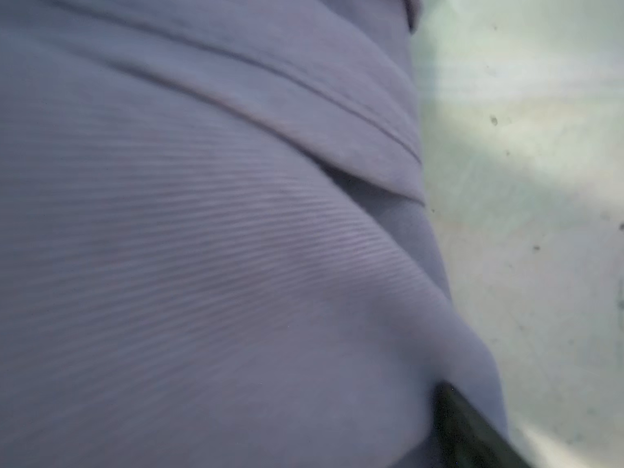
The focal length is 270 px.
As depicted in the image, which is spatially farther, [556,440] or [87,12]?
[556,440]

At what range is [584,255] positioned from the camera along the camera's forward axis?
3.80 inches

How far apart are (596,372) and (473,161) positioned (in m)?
0.088

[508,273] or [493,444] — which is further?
[508,273]

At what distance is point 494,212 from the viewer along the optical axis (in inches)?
4.48

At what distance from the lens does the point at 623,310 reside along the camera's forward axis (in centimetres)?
8.9

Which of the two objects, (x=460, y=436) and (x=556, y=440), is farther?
(x=556, y=440)

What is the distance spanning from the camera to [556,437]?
9.4 cm

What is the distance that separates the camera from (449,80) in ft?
0.427

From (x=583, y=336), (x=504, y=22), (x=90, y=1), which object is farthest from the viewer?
(x=504, y=22)

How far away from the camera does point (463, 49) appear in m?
0.129

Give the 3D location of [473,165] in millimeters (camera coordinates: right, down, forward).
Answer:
(73, -29, 120)

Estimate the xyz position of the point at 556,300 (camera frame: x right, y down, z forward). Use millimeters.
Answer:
(95, 24, 99)

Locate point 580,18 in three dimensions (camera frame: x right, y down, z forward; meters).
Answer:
(0.109, -0.082, 0.106)

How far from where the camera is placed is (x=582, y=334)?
0.094m

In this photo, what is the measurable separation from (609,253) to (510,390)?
61mm

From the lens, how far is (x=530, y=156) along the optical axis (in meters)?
0.109

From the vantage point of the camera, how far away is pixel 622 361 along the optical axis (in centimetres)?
8.8

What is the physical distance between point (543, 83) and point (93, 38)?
0.150 m

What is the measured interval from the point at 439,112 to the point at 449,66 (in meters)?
0.022

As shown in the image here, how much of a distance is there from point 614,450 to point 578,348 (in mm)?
32

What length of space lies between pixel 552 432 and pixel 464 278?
0.060 m

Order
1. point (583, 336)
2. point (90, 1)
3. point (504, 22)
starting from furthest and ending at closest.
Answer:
point (504, 22)
point (583, 336)
point (90, 1)
